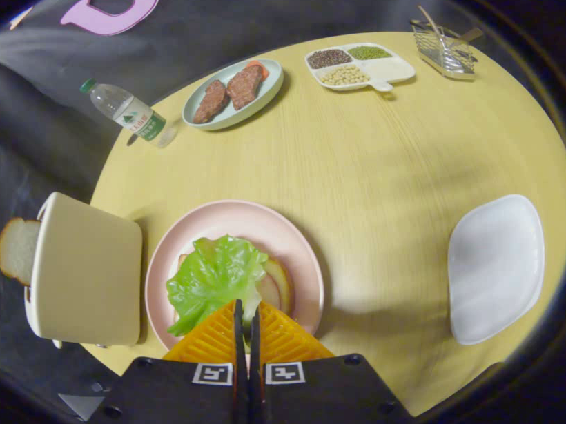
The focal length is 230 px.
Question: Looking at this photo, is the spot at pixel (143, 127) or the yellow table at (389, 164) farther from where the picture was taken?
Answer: The spot at pixel (143, 127)

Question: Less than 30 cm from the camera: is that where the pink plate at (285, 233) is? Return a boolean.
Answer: True

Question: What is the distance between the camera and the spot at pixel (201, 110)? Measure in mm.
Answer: Roughly 359 mm

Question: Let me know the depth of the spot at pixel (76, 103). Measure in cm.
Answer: Roughly 47.7 cm

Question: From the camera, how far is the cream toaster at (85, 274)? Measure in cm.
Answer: Roughly 18.3 cm

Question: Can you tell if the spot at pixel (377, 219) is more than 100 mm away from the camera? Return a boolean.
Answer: True

